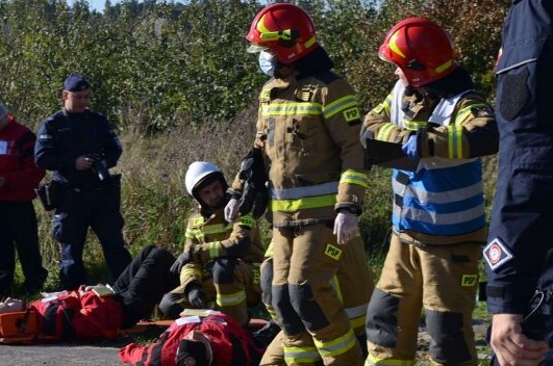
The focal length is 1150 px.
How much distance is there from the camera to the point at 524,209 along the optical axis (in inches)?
122

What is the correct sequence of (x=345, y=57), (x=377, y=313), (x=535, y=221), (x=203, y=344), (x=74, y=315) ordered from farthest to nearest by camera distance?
1. (x=345, y=57)
2. (x=74, y=315)
3. (x=203, y=344)
4. (x=377, y=313)
5. (x=535, y=221)

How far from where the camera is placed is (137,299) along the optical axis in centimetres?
900

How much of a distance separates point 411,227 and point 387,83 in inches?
368

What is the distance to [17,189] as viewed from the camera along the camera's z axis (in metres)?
10.7

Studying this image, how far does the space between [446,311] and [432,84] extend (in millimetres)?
1160

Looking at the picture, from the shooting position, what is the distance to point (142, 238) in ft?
38.2

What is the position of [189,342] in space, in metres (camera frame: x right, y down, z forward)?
(-0.56, 1.03, 7.42)

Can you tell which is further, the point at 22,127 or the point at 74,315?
the point at 22,127

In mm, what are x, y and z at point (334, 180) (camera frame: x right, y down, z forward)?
(329, -15, 6524)

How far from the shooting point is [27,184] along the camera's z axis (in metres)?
10.8

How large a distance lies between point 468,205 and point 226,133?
764cm

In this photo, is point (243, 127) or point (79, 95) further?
point (243, 127)

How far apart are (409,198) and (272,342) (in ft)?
5.87

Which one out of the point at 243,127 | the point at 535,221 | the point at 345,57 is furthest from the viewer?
the point at 345,57

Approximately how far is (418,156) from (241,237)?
2.94 metres

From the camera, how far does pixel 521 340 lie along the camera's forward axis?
3.11 meters

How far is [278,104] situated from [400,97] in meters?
0.80

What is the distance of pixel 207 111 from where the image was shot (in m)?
16.8

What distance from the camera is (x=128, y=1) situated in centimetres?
2106

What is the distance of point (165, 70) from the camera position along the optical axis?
57.9 feet

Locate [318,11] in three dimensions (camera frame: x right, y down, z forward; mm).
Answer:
(625, -2568, 17282)

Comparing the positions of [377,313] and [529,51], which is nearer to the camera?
[529,51]
